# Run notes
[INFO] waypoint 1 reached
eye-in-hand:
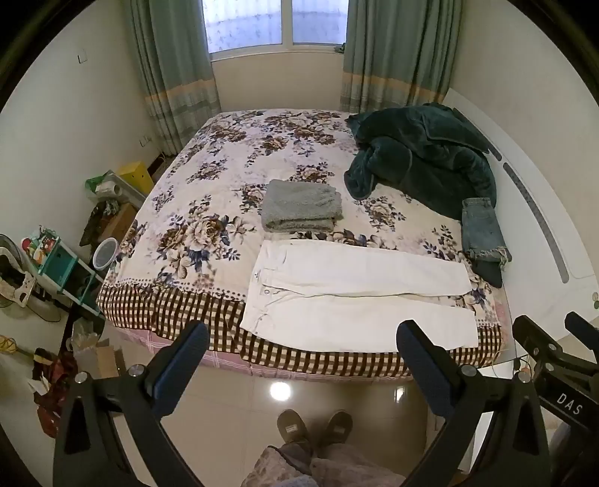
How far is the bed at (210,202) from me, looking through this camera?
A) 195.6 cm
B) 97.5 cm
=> B) 97.5 cm
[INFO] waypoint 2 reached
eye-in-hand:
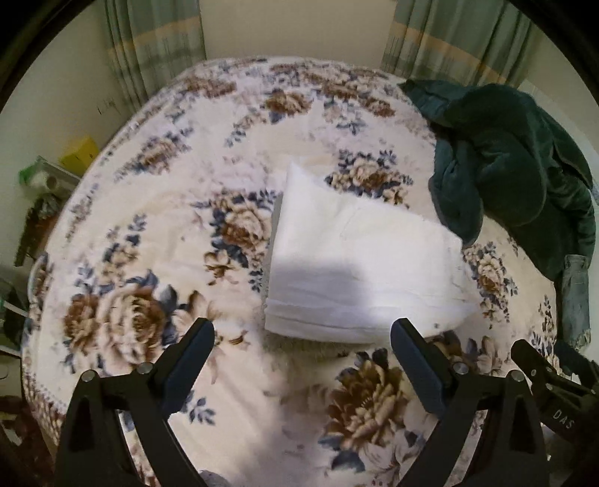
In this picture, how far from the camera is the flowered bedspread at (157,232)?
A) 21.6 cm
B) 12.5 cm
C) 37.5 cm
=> C) 37.5 cm
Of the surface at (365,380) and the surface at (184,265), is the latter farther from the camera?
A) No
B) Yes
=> B) Yes
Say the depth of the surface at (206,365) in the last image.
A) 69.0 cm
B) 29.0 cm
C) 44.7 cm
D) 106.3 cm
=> B) 29.0 cm
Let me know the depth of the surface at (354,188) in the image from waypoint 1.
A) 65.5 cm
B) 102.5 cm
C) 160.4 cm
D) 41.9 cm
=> B) 102.5 cm
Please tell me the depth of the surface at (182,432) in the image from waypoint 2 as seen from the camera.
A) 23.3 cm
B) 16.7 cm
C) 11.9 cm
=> A) 23.3 cm
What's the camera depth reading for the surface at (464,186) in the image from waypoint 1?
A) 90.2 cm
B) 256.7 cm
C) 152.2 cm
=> A) 90.2 cm
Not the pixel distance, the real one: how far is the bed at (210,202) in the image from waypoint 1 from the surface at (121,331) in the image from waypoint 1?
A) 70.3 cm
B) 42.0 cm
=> A) 70.3 cm
